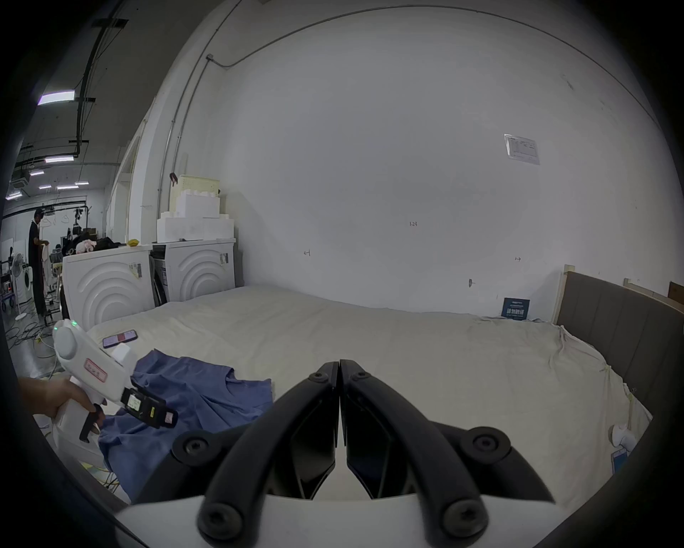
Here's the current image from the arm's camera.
[request] The surface at (x=296, y=273): how much farther than the surface at (x=435, y=278)? [cm] Format: JSON
[reply] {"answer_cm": 32.5}
[request] Find the real distance, not the image one, between the surface at (x=513, y=206) and the surface at (x=296, y=273). [cm] Format: JSON
[reply] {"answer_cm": 138.9}
[request] Which object has the greater depth, the surface at (x=414, y=226) or the surface at (x=259, y=255)? Format: JSON
[reply] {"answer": "surface at (x=259, y=255)"}
[request] What is the depth value of the surface at (x=363, y=178)? [cm] Format: JSON
[reply] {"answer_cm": 108.2}
[request] I want to know how far the surface at (x=370, y=356) is from the camera. [cm] Format: JSON
[reply] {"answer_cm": 59.5}
